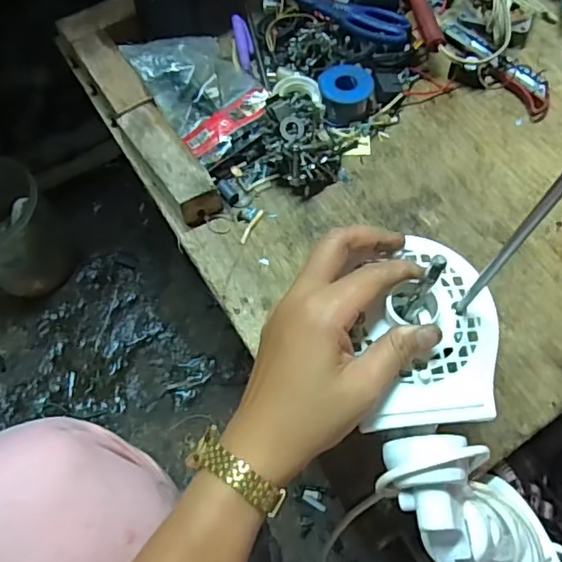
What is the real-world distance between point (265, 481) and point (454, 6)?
0.562m

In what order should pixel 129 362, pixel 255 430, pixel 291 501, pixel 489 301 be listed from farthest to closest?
1. pixel 129 362
2. pixel 291 501
3. pixel 489 301
4. pixel 255 430

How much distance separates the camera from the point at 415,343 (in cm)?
31.2

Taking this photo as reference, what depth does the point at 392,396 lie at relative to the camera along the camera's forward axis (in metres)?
0.317

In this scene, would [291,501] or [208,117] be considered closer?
[208,117]

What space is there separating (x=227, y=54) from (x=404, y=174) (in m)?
0.242

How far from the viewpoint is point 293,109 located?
495 mm

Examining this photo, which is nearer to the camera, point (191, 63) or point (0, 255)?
point (191, 63)

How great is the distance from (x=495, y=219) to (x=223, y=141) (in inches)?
10.34

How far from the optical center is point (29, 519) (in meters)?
0.309

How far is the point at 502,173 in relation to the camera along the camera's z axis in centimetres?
52.7

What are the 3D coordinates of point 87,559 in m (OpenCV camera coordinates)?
(-0.104, 0.148, 0.312)

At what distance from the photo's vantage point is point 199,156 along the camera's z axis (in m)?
0.519

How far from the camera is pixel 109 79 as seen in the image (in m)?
0.535

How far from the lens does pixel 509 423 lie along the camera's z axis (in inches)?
17.06

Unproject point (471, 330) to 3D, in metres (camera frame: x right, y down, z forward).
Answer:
(0.112, 0.029, 0.334)

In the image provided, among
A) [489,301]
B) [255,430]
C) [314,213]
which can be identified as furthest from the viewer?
[314,213]

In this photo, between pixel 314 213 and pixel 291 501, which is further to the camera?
pixel 291 501

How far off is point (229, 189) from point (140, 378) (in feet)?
1.261

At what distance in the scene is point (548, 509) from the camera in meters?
0.623

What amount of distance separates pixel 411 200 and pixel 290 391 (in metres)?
0.281

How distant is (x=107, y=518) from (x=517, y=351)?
1.070 feet

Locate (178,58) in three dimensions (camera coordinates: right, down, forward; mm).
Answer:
(-105, -227, 550)
